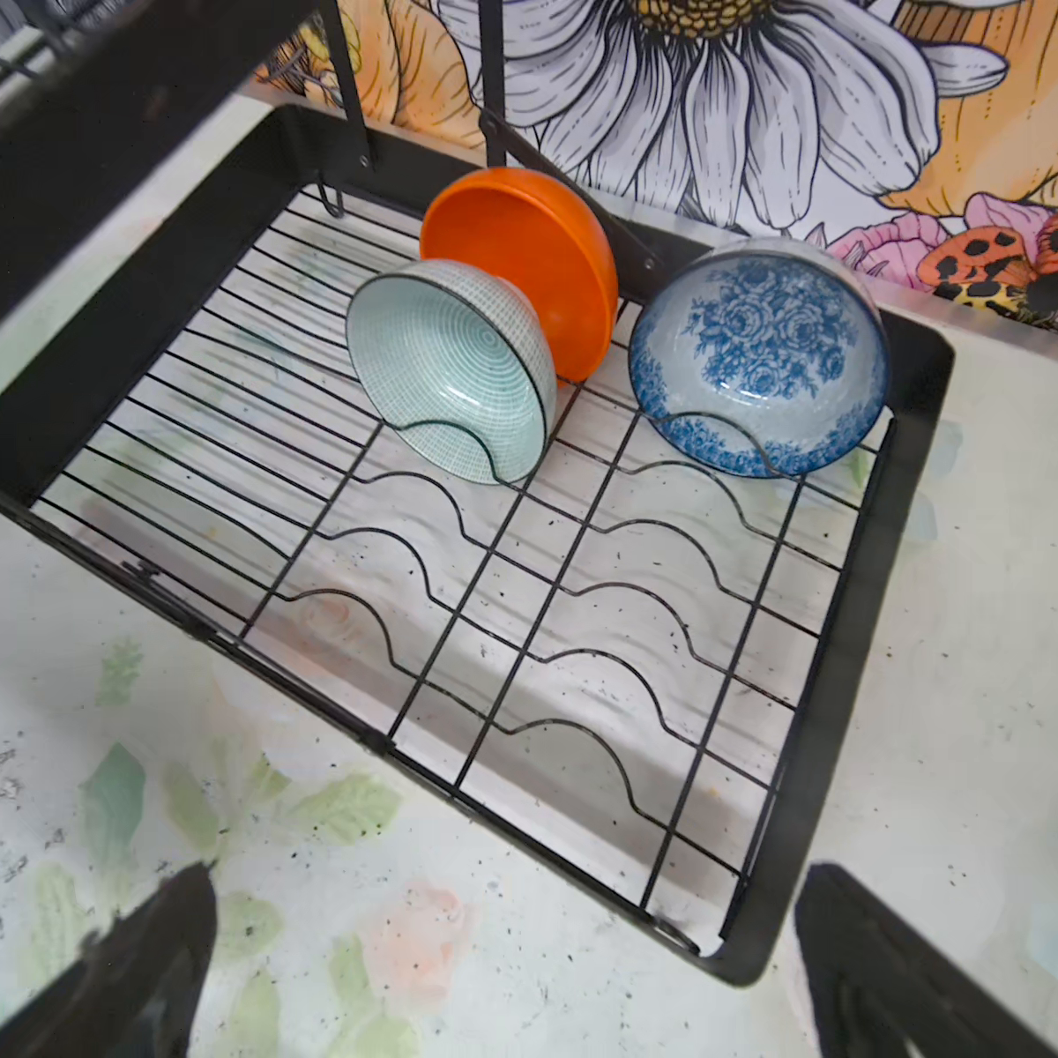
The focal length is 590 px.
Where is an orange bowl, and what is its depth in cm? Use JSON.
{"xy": [510, 222], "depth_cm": 29.6}
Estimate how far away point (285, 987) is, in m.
0.260
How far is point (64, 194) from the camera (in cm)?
9.1
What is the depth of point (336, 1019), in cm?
25.4
